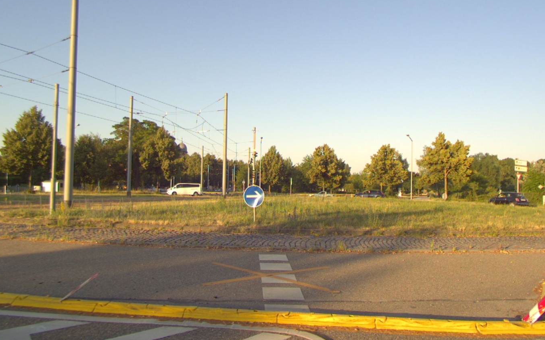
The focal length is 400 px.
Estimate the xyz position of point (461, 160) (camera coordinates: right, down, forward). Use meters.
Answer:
(28.18, -1.36, 61.17)

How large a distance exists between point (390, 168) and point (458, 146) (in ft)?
35.1

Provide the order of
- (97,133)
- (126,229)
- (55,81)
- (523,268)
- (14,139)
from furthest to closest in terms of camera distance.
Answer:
1. (97,133)
2. (14,139)
3. (55,81)
4. (126,229)
5. (523,268)

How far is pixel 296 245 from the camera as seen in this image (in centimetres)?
816

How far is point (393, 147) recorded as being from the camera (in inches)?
3015

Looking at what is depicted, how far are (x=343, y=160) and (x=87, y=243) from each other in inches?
2902

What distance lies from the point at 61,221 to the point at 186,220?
11.0 ft

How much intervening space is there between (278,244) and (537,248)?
5.74m

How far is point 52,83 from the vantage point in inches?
476

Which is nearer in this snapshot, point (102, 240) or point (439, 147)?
point (102, 240)

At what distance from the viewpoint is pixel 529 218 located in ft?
43.4

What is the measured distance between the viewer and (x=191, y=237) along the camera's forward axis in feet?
28.0

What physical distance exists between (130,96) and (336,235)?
30.2 meters

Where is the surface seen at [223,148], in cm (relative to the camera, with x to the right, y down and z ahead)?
(-413, -174, 3290)

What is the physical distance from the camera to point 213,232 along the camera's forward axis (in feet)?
30.8

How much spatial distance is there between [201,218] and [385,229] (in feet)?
16.1

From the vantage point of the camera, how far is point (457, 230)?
36.0ft

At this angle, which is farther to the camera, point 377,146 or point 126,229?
point 377,146

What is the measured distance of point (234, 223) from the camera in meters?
10.7

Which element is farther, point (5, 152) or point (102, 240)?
point (5, 152)

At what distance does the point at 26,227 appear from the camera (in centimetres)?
949

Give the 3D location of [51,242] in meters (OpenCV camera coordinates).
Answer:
(-4.57, 1.44, 7.93)

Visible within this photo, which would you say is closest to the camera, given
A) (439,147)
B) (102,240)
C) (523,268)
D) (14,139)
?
(523,268)
